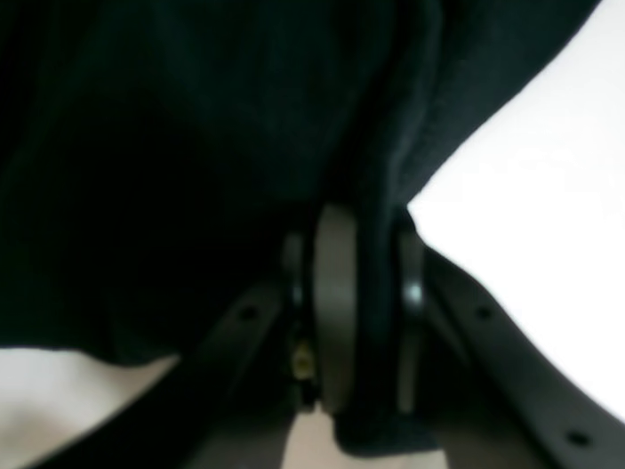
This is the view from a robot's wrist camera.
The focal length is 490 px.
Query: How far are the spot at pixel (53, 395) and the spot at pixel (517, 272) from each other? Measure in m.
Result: around 0.117 m
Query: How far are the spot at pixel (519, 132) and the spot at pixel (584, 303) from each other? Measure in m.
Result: around 0.040 m
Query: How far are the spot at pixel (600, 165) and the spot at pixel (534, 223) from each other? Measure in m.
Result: around 0.019 m
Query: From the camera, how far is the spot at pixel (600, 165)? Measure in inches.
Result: around 3.9 in
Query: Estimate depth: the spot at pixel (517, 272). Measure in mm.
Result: around 102 mm
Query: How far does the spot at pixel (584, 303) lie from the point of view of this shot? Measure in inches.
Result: around 3.8 in
